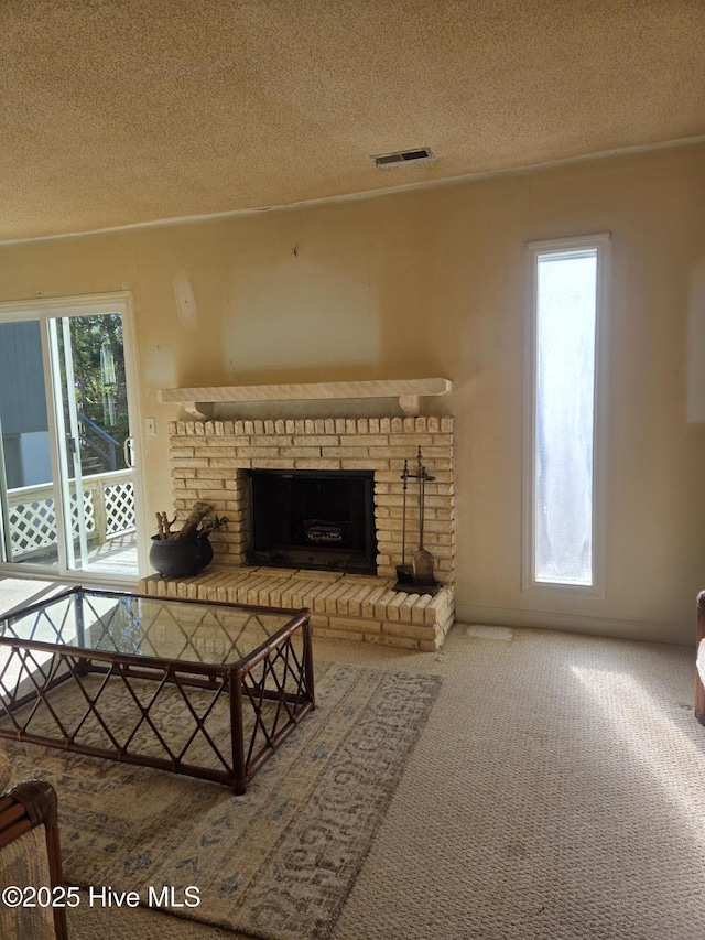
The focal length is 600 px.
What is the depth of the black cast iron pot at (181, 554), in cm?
350.4
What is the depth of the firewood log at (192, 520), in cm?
362.7
